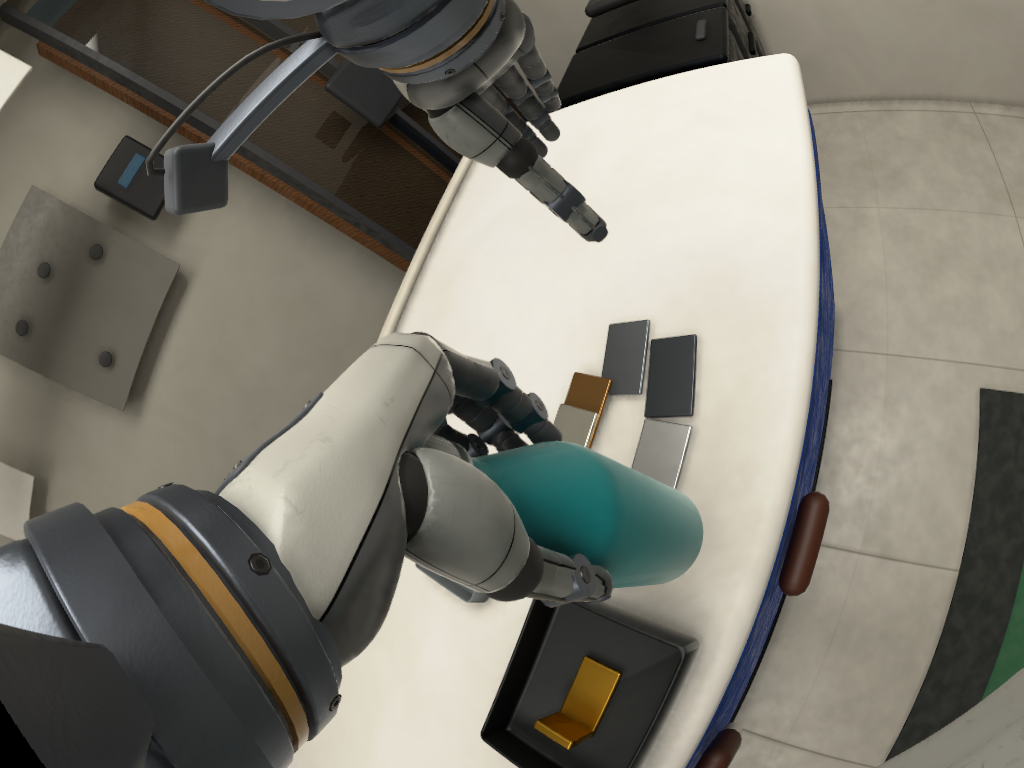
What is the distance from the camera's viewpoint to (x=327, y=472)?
77mm

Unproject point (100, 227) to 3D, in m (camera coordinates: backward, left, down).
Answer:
(-0.950, 1.432, -0.545)

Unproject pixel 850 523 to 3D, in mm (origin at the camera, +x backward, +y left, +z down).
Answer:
(-916, -954, 393)

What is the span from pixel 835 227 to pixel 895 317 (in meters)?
0.422

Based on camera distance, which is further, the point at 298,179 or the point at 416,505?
the point at 298,179

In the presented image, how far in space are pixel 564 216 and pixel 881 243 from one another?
5.157 feet

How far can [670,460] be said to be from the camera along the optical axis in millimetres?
437

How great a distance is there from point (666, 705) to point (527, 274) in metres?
0.641

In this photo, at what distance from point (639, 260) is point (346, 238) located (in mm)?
1583

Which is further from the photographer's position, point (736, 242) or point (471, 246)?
point (471, 246)

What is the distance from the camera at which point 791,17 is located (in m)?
1.026

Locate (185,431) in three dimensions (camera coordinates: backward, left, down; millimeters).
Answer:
(-1347, 1270, 185)

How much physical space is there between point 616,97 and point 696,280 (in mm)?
531

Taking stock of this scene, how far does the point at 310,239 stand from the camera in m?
1.647

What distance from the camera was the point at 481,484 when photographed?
0.346ft

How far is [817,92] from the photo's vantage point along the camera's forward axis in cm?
130.1

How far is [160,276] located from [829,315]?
81.29 inches

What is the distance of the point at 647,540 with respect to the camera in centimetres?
18.9

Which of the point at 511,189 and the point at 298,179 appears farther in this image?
the point at 298,179

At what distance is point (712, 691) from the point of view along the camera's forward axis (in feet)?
1.040

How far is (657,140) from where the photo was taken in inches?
24.73

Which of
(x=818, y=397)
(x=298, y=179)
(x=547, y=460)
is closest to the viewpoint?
(x=547, y=460)

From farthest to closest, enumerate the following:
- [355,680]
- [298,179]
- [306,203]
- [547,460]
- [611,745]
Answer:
[306,203] → [298,179] → [355,680] → [611,745] → [547,460]
